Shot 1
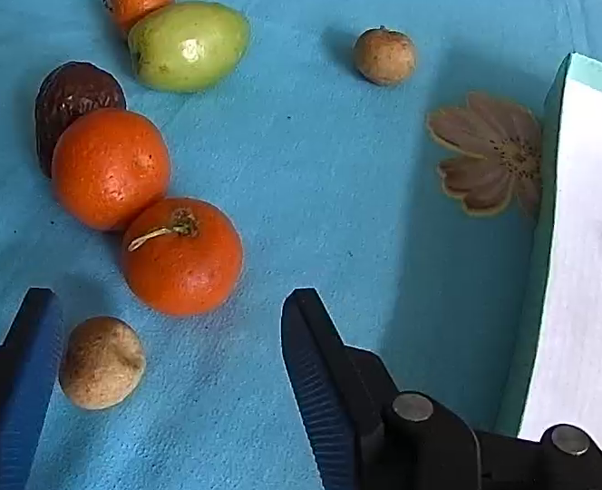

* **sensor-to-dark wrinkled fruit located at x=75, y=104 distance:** 17.2 centimetres.
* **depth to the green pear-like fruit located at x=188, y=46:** 19.7 centimetres.
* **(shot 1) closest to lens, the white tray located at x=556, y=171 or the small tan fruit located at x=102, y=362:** The small tan fruit.
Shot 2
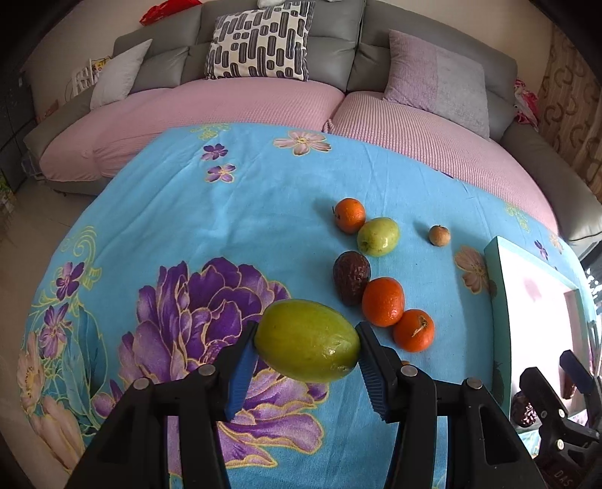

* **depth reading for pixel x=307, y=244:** 21.8 centimetres.
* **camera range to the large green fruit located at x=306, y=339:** 9.1 centimetres.
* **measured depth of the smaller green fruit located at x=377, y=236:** 20.1 centimetres.
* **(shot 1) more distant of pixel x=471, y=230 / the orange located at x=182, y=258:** Pixel x=471, y=230.
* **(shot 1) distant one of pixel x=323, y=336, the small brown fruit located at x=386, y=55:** The small brown fruit located at x=386, y=55.
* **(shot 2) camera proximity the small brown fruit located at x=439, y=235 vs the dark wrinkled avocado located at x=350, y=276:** The dark wrinkled avocado.
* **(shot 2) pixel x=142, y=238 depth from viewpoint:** 19.9 centimetres.
